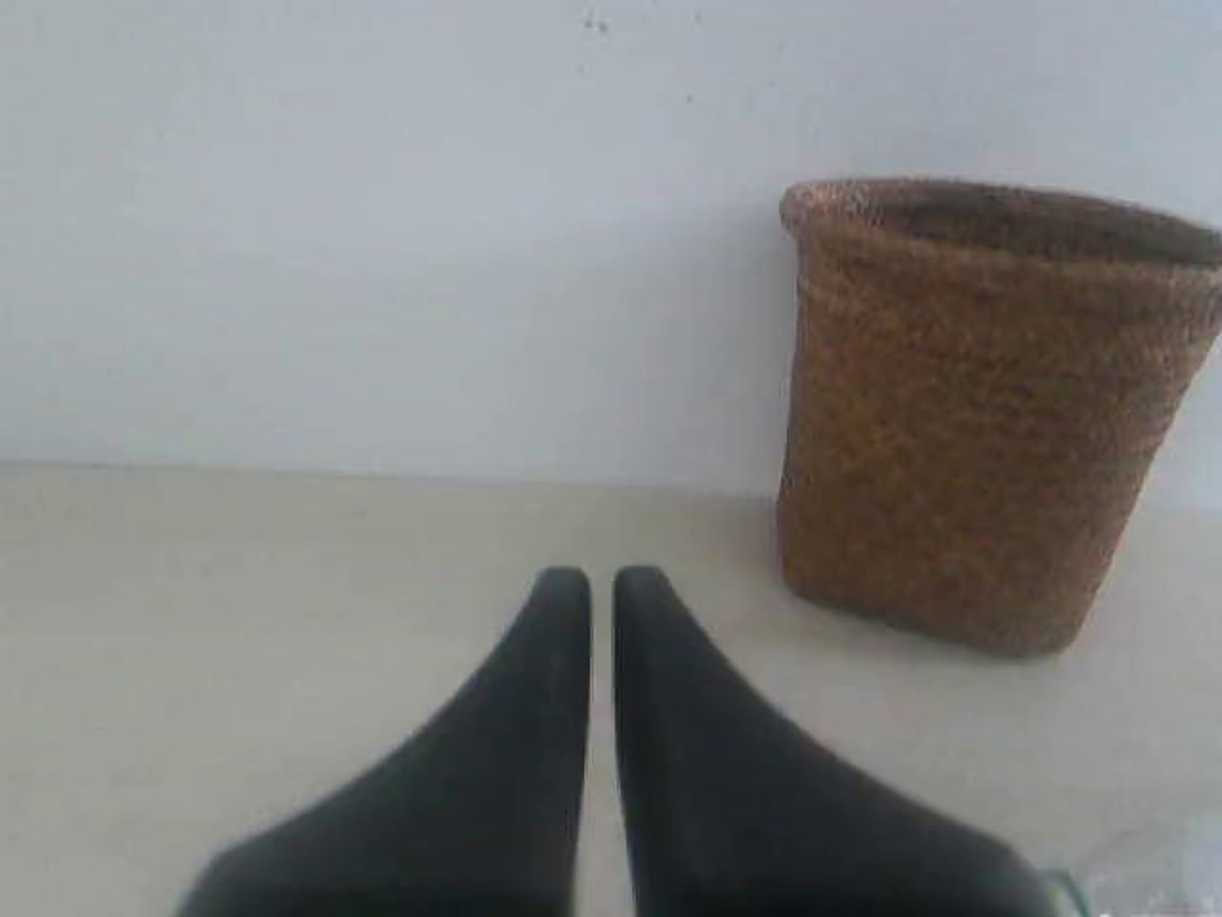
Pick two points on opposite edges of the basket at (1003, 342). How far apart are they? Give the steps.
True size ≈ 29.6 cm
Edge pixels: (996, 652), (1002, 188)
Size in the image = √((1002 - 996)² + (652 - 188)²) = 464 px
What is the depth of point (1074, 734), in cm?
49.3
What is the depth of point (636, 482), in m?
0.72
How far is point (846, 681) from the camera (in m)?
0.52
